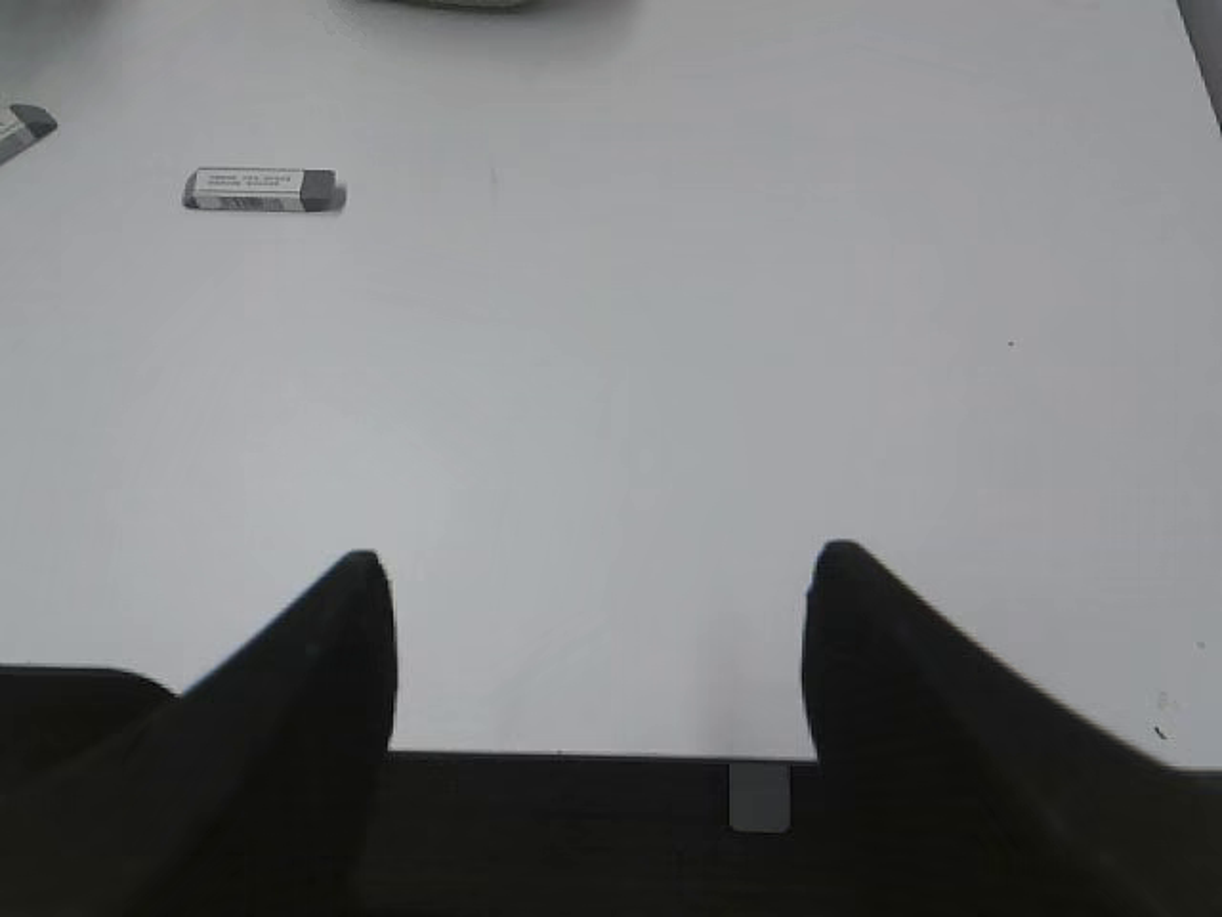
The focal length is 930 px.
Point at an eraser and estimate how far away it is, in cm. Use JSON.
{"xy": [214, 190], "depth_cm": 38.9}
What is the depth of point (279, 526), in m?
0.334
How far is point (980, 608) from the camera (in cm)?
32.2
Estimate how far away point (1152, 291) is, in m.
0.378
